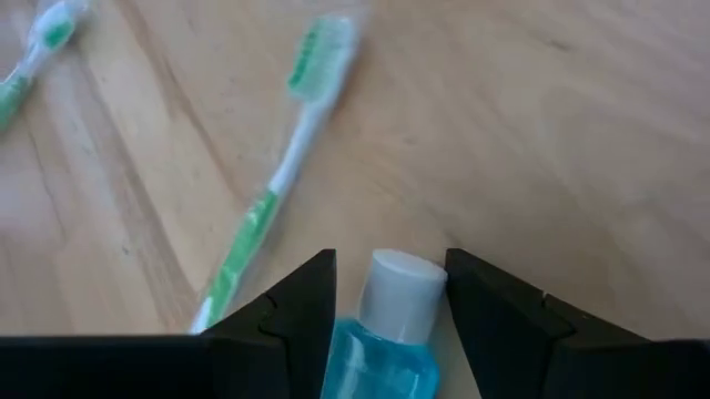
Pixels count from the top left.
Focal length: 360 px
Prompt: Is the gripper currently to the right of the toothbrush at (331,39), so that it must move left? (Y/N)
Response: Y

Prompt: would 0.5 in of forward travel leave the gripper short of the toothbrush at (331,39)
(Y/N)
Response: Y

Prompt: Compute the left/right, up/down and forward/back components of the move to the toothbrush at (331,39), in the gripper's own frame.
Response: left: 0.7 in; up: 2.5 in; forward: 1.1 in

